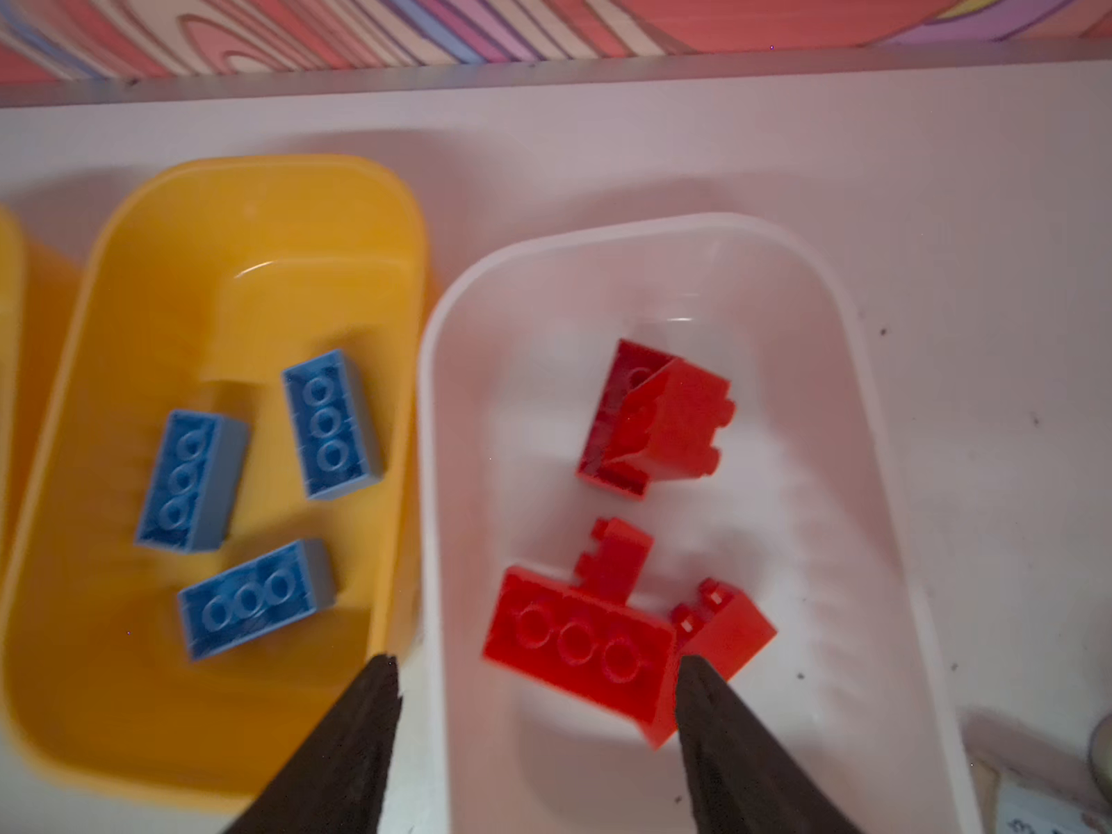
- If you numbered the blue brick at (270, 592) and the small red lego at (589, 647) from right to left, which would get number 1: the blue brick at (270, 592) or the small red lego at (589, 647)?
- the small red lego
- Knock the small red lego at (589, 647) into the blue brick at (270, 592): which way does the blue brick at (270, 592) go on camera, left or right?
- left
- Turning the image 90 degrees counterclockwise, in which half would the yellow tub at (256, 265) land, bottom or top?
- bottom
